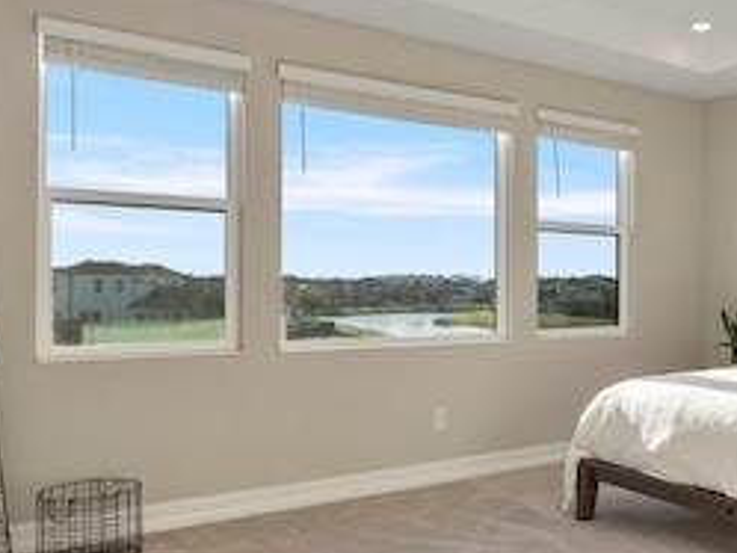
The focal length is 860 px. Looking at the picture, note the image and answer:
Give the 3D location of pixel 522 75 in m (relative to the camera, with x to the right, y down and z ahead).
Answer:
(0.93, -1.20, 5.05)

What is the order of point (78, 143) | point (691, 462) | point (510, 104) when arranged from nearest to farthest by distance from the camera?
1. point (691, 462)
2. point (78, 143)
3. point (510, 104)

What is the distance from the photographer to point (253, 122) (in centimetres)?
439

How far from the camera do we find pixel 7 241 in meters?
3.98

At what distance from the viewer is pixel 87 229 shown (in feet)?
13.8

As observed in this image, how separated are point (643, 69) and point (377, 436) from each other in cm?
270

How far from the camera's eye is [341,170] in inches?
184

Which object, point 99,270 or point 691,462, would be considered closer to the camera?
point 691,462

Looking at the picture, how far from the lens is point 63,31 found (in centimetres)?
402

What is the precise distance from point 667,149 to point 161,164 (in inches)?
128

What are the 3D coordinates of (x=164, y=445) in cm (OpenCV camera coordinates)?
(-85, 75, 420)

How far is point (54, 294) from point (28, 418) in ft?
1.72

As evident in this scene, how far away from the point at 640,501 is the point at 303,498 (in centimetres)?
166

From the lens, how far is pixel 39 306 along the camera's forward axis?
4.04 metres

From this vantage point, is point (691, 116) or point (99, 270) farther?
point (691, 116)

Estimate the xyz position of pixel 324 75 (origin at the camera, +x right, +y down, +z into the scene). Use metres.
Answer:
(-0.18, -1.00, 4.48)

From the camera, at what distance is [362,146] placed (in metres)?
4.72

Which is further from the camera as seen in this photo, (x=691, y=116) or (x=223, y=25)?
(x=691, y=116)

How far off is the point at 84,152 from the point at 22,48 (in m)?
0.46

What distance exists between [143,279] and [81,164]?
56 centimetres

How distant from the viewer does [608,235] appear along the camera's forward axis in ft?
17.9

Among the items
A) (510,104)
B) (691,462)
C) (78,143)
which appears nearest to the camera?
(691,462)

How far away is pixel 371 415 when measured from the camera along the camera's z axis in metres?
4.63
